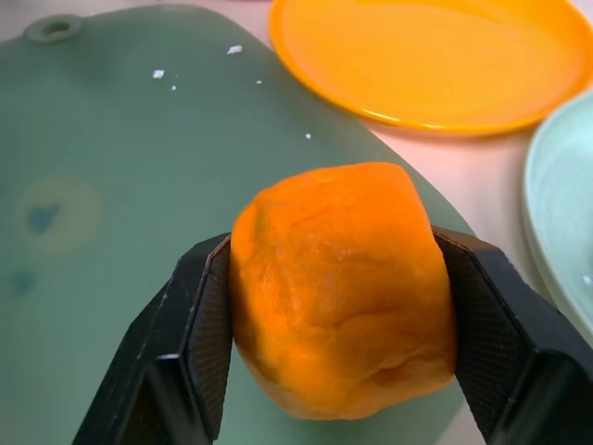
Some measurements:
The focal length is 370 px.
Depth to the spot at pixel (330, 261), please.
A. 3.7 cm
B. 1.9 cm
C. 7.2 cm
C.
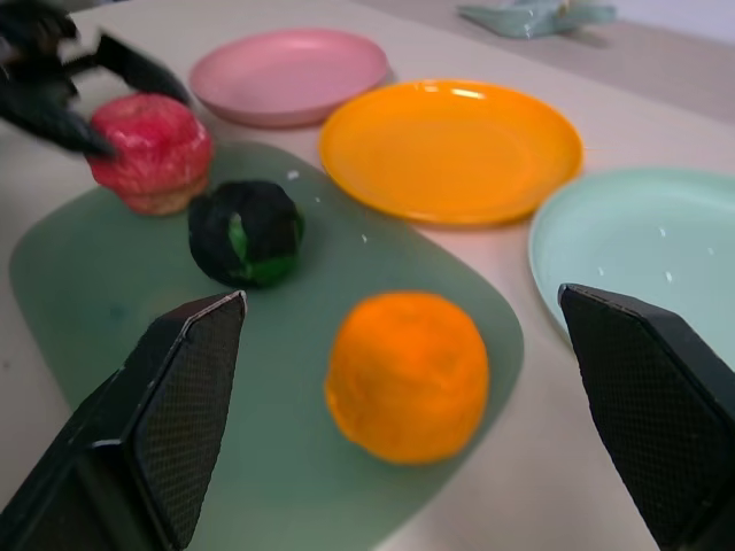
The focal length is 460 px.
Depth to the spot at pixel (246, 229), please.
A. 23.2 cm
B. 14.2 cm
A.
